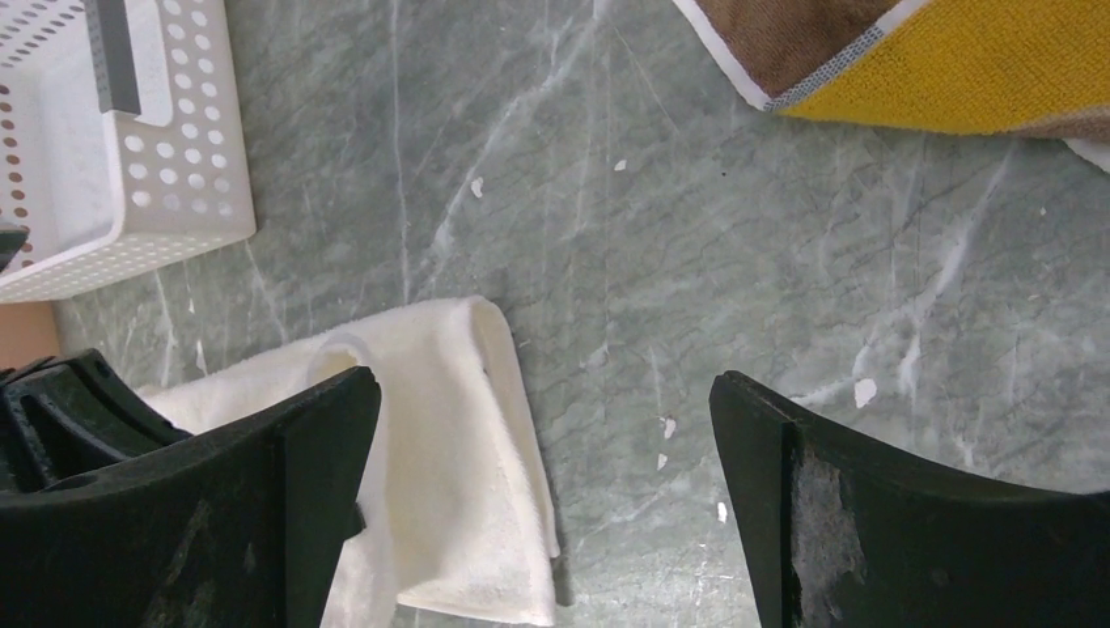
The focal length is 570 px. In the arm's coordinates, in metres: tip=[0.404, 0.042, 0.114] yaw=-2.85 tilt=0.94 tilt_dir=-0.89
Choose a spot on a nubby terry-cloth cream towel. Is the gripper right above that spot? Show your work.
Nubby terry-cloth cream towel: pixel (452, 480)
Where the gripper would land: (668, 348)
Error right in the picture ≈ -0.116 m
Error up in the picture ≈ -0.074 m
Picture right, in the arm's axes = (cos(yaw), sin(yaw)) = (cos(-2.85), sin(-2.85)) = (-0.958, -0.287)
Picture up, in the arm's axes = (-sin(yaw), cos(yaw)) = (0.287, -0.958)
Move = error right × picture right + error up × picture up = -0.116 × (-0.958, -0.287) + (-0.074) × (0.287, -0.958) = (0.090, 0.104) m
New position = tip + move = (0.404, 0.042) + (0.090, 0.104) = (0.494, 0.146) m
Distance to move = √(0.090² + 0.104²) = 0.138 m
Lined up (within 0.02 m)? 0.138 ≥ 0.02, so no
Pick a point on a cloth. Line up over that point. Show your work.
Cloth: pixel (945, 66)
Where the gripper would land: (668, 348)
Error right in the picture ≈ 0.095 m
Error up in the picture ≈ 0.091 m
Picture right, in the arm's axes = (cos(yaw), sin(yaw)) = (cos(-2.85), sin(-2.85)) = (-0.958, -0.287)
Picture up, in the arm's axes = (-sin(yaw), cos(yaw)) = (0.287, -0.958)
Move = error right × picture right + error up × picture up = 0.095 × (-0.958, -0.287) + 0.091 × (0.287, -0.958) = (-0.065, -0.114) m
New position = tip + move = (0.404, 0.042) + (-0.065, -0.114) = (0.339, -0.072) m
Distance to move = √((-0.065)² + (-0.114)²) = 0.131 m
Lined up already (within 0.02 m)? 0.131 ≥ 0.02, so no
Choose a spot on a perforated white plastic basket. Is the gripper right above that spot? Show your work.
Perforated white plastic basket: pixel (125, 186)
Where the gripper would land: (668, 348)
Error right in the picture ≈ -0.254 m
Error up in the picture ≈ 0.078 m
Picture right, in the arm's axes = (cos(yaw), sin(yaw)) = (cos(-2.85), sin(-2.85)) = (-0.958, -0.287)
Picture up, in the arm's axes = (-sin(yaw), cos(yaw)) = (0.287, -0.958)
Move = error right × picture right + error up × picture up = -0.254 × (-0.958, -0.287) + 0.078 × (0.287, -0.958) = (0.266, -0.002) m
New position = tip + move = (0.404, 0.042) + (0.266, -0.002) = (0.670, 0.040) m
Distance to move = √(0.266² + (-0.002)²) = 0.266 m
Lined up (within 0.02 m)? 0.266 ≥ 0.02, so no
